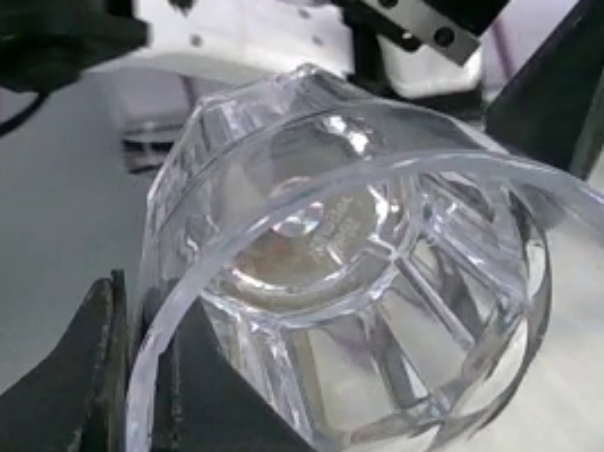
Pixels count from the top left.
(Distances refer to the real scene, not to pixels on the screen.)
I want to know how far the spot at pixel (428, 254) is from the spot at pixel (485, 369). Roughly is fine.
2 cm
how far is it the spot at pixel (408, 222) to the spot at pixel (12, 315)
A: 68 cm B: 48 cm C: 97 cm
B
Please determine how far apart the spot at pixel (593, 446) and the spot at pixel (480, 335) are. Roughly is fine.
3 cm
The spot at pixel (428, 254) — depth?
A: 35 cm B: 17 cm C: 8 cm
B
